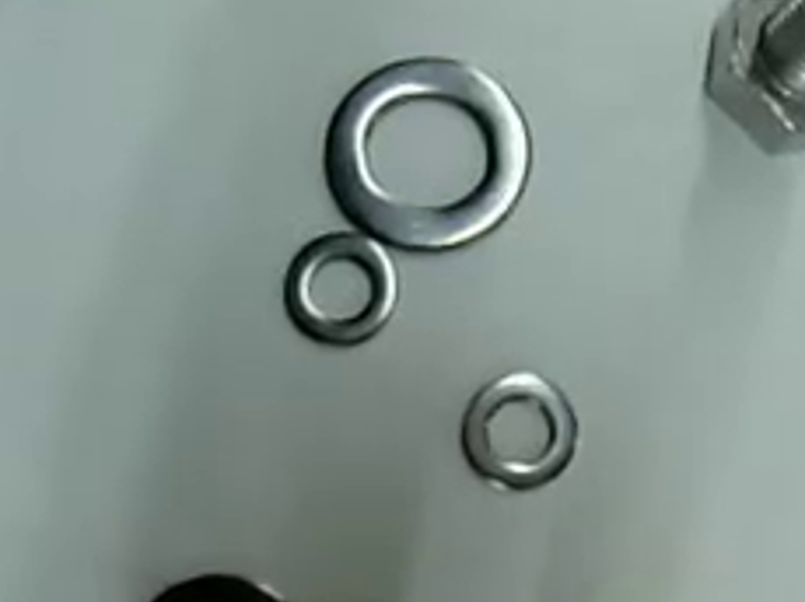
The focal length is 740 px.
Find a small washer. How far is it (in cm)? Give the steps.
Location: (519, 390)
Edge pixels: (519, 372), (519, 488)
Size in pixels = 488 - 372 = 116 px
Actual size: about 1.9 cm
Distance = focal length * actual size / size in pixels = 740 * 1.9 / 116 = 12.1 cm
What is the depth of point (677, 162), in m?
0.125
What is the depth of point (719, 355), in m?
0.124
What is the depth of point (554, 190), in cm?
12.6
